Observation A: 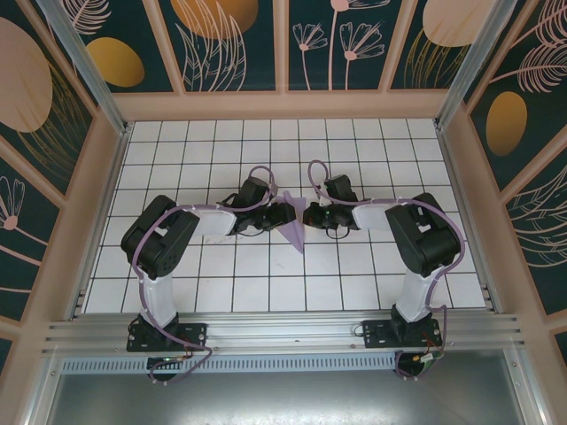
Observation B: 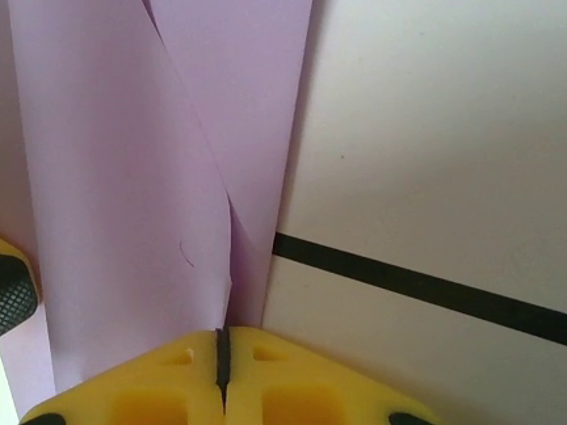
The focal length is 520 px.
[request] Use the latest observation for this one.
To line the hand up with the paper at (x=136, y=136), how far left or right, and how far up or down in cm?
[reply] left by 1.8 / up by 3.0
